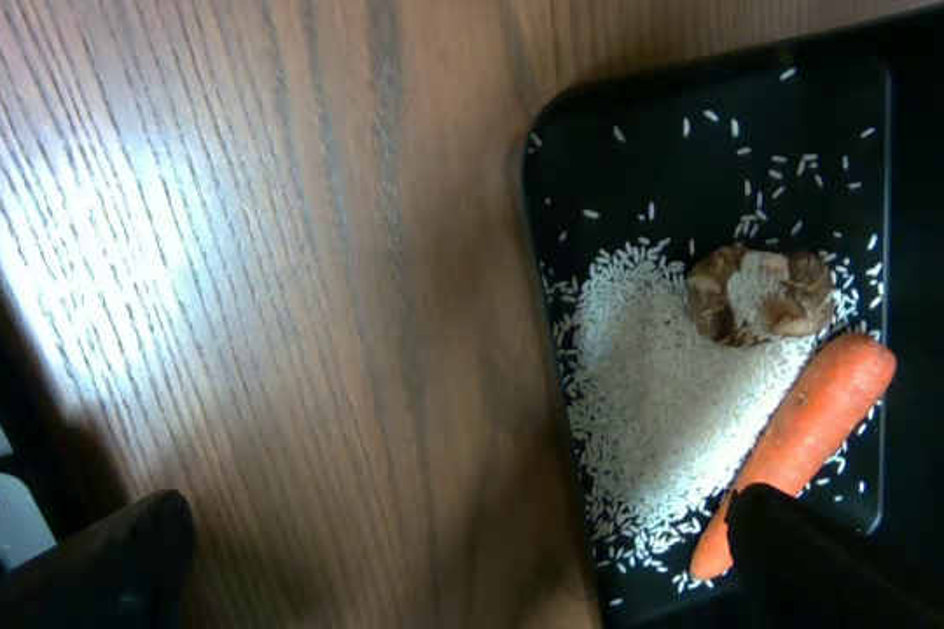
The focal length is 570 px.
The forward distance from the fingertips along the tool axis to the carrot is 13 cm.
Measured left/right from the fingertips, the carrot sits 16 cm to the right.
